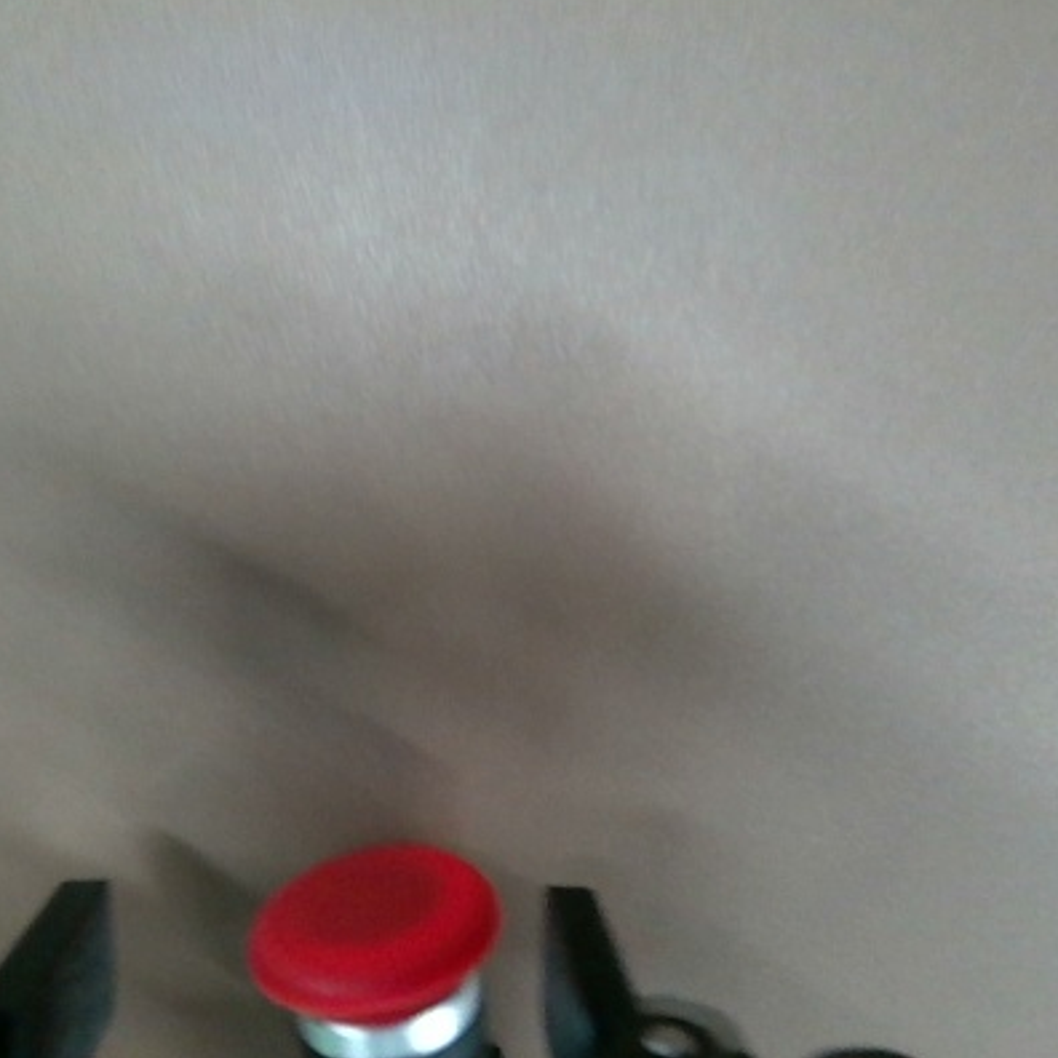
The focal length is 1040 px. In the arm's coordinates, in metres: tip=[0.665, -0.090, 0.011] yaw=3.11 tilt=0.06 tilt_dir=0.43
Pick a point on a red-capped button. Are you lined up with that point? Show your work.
Red-capped button: pixel (375, 936)
Going straight down, the gripper lands at: (334, 936)
Gap right in the picture ~ 0.007 m
Gap up in the picture ~ 0.005 m
Picture right, in the arm's axes = (cos(yaw), sin(yaw)) = (cos(3.11), sin(3.11)) = (-1.000, 0.032)
Picture up, in the arm's axes = (-sin(yaw), cos(yaw)) = (-0.032, -1.000)
Move = gap right * picture right + gap up * picture up = 0.007 * (-1.000, 0.032) + 0.005 * (-0.032, -1.000) = (-0.007, -0.005) m
Goal = tip + move = (0.665, -0.090) + (-0.007, -0.005) = (0.658, -0.095) m
Distance to move = sqrt((-0.007)**2 + (-0.005)**2) = 0.009 m
Lined up (within 0.02 m)? 0.009 < 0.02, so yes
